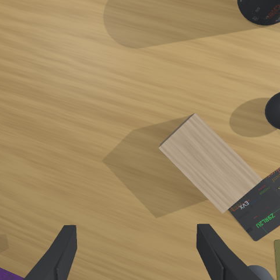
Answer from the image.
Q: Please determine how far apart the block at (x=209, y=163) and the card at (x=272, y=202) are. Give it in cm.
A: 11 centimeters
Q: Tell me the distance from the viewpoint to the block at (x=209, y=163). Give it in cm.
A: 26 centimeters
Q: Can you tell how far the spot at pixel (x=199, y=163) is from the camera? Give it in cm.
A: 26 centimeters
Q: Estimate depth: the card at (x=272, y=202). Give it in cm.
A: 30 centimeters
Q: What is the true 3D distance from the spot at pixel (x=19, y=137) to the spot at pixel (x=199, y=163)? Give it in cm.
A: 24 centimeters
